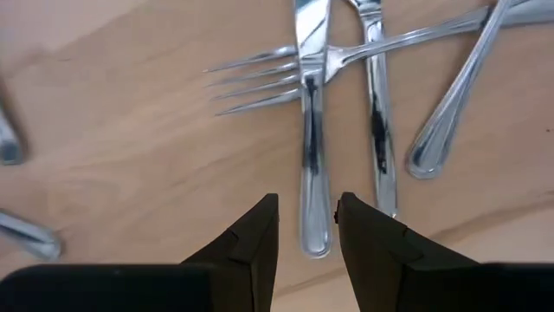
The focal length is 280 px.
**Question:** In the wrist-mounted camera's picture, how far above or below the tool's aim does the fork at (528, 14) appear? Measure in cm. Leave out the unit. Positive means down.
**Answer:** -7.6

**Question:** Fingertips: closer than 9 centimeters to the handle at (314, 196)?
**Answer:** Yes

**Question:** What distance along the pointing axis separates the jaws from the fork at (528, 14)? Measure in cm. Leave out the unit.
**Answer:** 6.1

**Question:** Looking at the gripper, is the fork at (528, 14) off to its left or its right?
**Answer:** right

